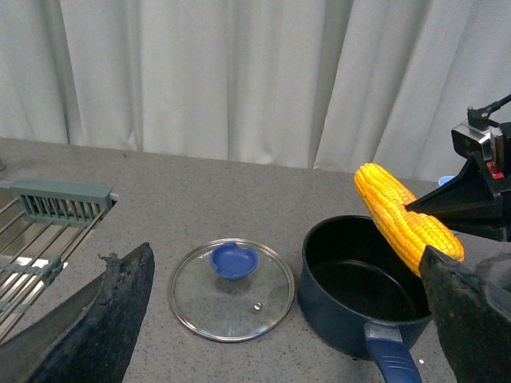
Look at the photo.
What distance along the pointing axis separates the jaws from the corn?
Answer: 13.3cm
Must the jaws be moved left so they line up with the corn? Answer yes or no.
Answer: no
